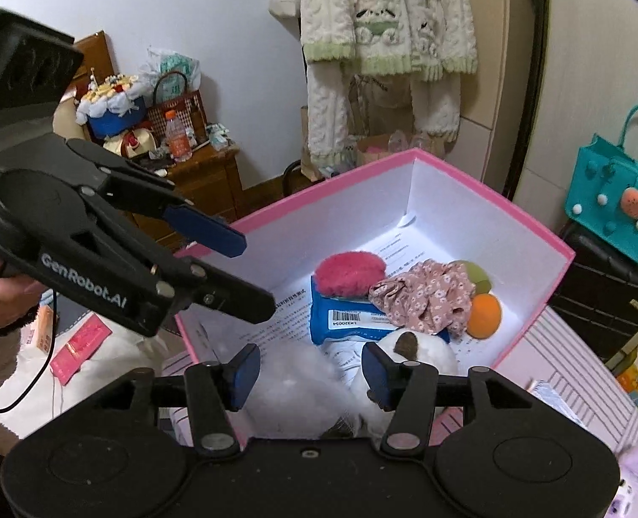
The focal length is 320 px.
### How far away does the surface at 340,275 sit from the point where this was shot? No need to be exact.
10 inches

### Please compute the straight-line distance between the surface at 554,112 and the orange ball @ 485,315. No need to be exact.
30 inches

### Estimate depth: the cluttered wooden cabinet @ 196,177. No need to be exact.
36 inches

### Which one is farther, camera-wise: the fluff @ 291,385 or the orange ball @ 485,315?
the orange ball

